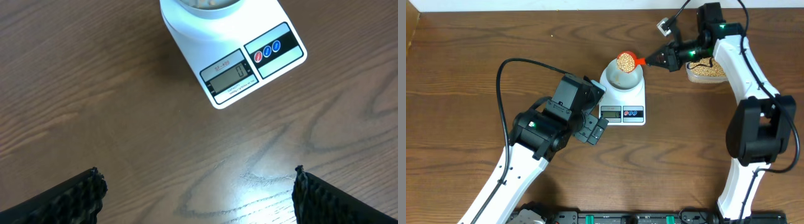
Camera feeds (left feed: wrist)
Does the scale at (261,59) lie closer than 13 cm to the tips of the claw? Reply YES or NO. NO
